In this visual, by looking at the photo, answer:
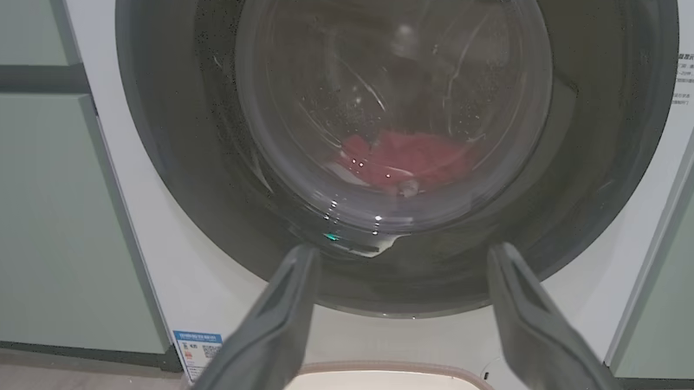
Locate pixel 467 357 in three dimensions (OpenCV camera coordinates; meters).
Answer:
(0.169, 0.230, 0.571)

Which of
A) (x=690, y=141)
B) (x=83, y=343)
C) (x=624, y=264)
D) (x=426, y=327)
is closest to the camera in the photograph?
(x=690, y=141)

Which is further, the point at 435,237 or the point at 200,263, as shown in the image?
the point at 200,263

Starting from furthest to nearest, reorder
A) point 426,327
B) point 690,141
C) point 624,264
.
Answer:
point 426,327 > point 624,264 > point 690,141

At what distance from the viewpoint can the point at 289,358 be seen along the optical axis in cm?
8.8

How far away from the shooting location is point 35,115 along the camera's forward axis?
0.527m

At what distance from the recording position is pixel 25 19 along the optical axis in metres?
0.477

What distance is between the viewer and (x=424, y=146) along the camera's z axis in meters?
0.511

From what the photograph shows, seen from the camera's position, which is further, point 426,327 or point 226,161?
point 426,327

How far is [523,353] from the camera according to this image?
0.075 metres

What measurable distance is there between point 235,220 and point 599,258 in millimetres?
421

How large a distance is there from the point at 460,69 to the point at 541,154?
0.124 metres

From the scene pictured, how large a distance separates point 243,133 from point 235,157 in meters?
0.026

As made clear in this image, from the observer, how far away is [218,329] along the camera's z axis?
2.030ft

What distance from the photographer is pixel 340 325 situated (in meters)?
0.576

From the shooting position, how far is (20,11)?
1.555 feet

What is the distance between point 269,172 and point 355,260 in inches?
5.31

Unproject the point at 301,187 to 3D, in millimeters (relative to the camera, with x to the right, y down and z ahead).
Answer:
(-51, -8, 508)

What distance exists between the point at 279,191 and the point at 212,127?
93mm

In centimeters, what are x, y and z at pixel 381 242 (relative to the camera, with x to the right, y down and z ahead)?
(4.0, 5.4, 48.7)

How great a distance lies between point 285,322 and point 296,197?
0.416 metres

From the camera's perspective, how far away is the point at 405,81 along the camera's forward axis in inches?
18.73

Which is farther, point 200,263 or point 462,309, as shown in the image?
point 200,263
